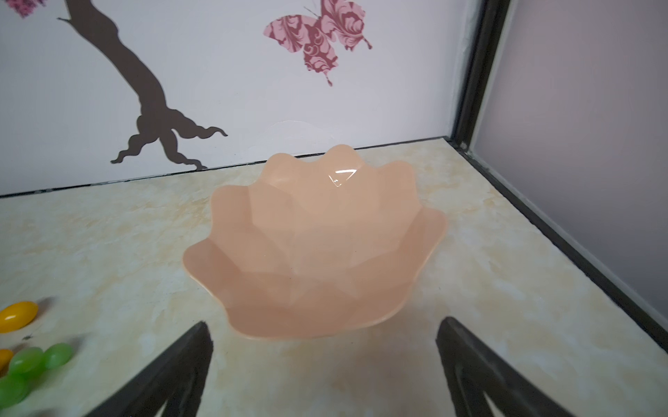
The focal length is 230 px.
What's the distance between the fruit bowl located at 317,245 and the surface at 486,382? No need to be exact.
about 237 mm
Which has the larger depth value, the fruit bowl located at 317,245 or the surface at 502,174?
the surface at 502,174
Is the separation between the surface at 486,382 and the camera under 100 mm?
yes
